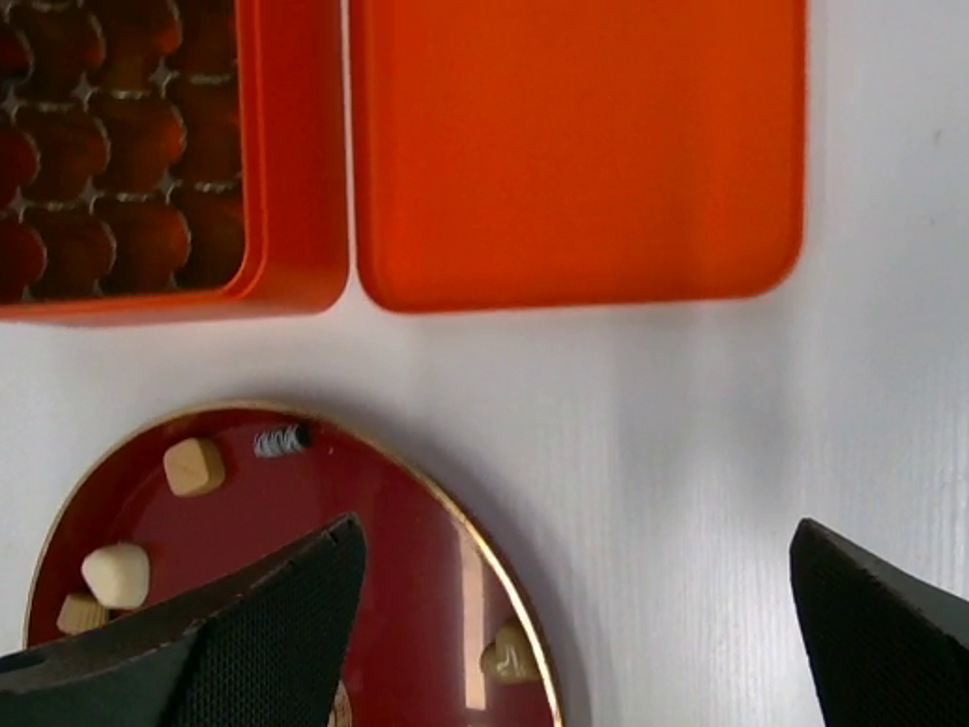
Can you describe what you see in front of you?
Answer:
Between my two dark gripper fingers I see a pale surface with a round dark red plate holding several small objects, a flat orange rectangular item, and an orange container with a grid of round shapes inside.
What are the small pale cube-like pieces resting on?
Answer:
a round dark red plate
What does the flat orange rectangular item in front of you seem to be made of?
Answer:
It seems to be made of smooth plastic.
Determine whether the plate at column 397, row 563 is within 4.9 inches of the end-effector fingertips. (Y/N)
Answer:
N
